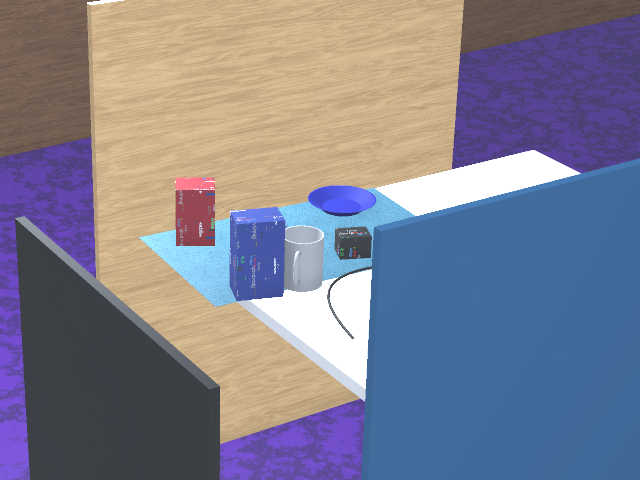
### I want to know how far the mug at (303, 258) is from the camera.
3.08 metres.

### Tell me how far into the scene the box at (353, 243) sits, measured from the camera.
3.23 metres.

### So which is further, pixel (86, 440) or the plate at (342, 200)?
The plate at (342, 200).

### From the camera's point of view, how much farther is pixel (192, 215) than pixel (500, 196)?
0.49 metres.

